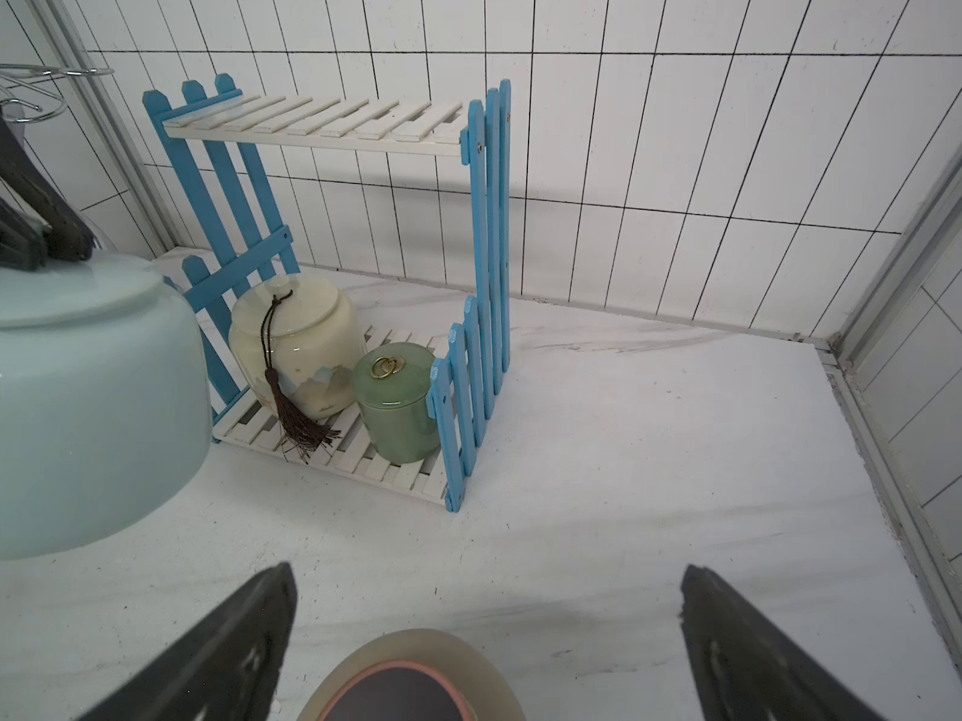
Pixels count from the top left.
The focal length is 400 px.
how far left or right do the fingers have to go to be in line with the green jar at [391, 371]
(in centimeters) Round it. 9cm left
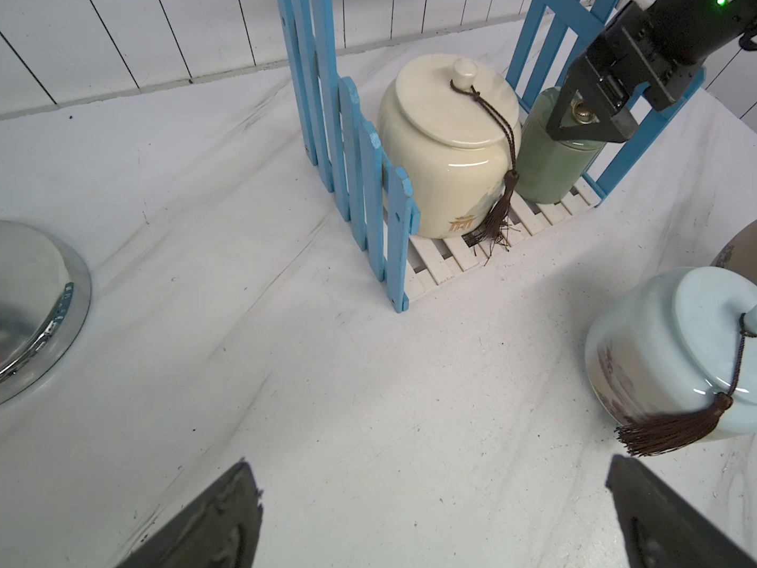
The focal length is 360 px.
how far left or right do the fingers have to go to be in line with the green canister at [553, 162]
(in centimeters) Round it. 12cm right
